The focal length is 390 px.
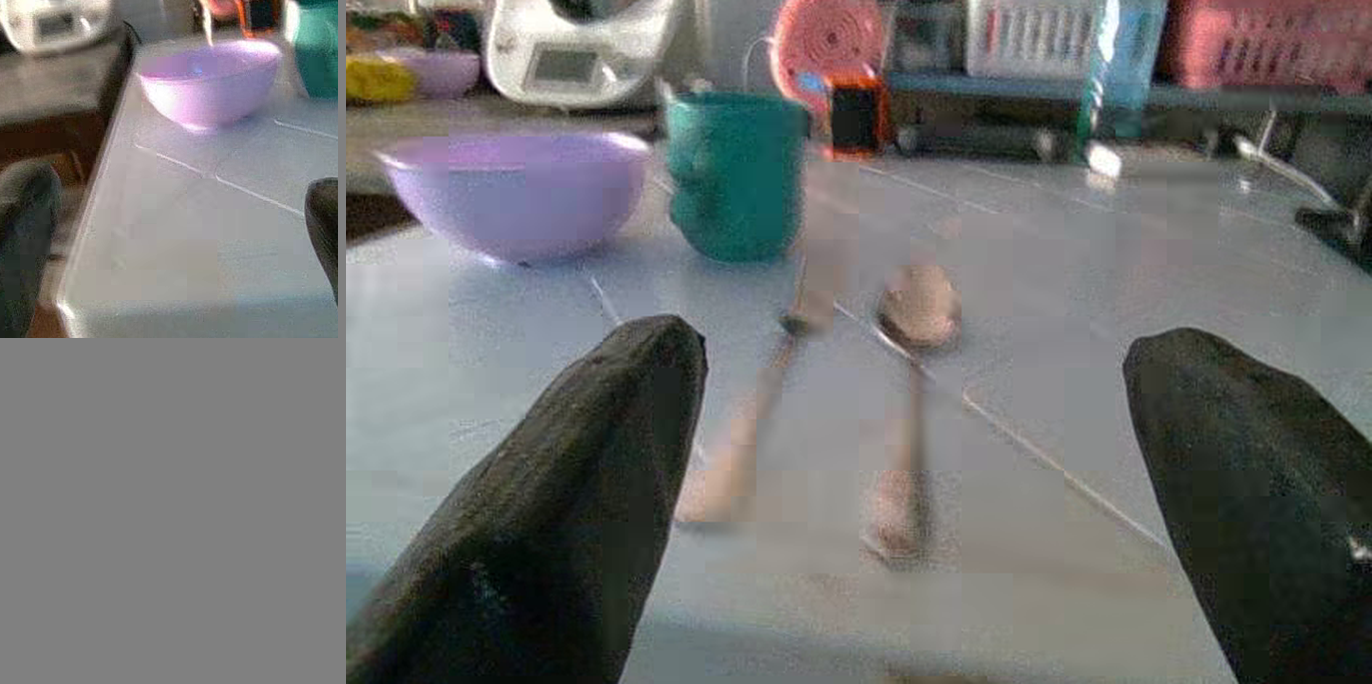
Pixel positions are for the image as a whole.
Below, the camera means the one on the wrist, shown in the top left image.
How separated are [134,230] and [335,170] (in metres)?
0.151

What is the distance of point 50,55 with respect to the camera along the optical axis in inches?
35.47

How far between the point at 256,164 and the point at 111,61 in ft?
1.692

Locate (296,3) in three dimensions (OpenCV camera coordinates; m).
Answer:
(0.123, -0.160, 0.368)

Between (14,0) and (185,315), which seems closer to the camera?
(185,315)

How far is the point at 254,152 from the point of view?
1.061 feet

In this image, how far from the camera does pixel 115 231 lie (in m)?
0.257

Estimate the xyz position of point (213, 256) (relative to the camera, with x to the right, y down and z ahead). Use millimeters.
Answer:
(25, 50, 222)

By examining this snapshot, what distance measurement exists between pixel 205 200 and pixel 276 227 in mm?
57

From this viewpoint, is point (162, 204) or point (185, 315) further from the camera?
point (162, 204)

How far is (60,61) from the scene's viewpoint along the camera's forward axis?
819 mm

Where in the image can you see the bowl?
(208,83)

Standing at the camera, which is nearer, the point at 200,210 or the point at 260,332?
the point at 260,332

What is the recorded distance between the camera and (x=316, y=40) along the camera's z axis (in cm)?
35.6

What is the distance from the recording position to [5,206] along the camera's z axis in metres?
0.073

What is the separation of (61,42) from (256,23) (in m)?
0.438

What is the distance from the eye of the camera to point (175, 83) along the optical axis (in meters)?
0.327

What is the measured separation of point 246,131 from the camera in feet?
1.180
